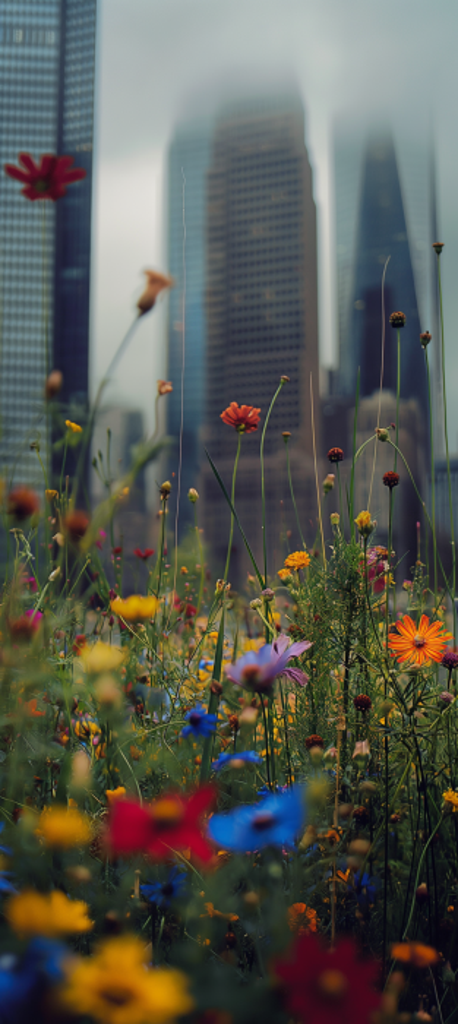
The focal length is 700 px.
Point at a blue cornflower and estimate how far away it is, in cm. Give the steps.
Location: (261, 822)
Endpoints: (211, 838), (305, 808)
Size in pixels = √((305 - 211)² + (838 - 808)²) = 99 px
Physical size ≈ 4.9 cm
Distance from the camera = focal length · physical size / size in pixels = 700 · 4.9 / 99 = 34.6 cm
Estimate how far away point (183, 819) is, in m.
0.316
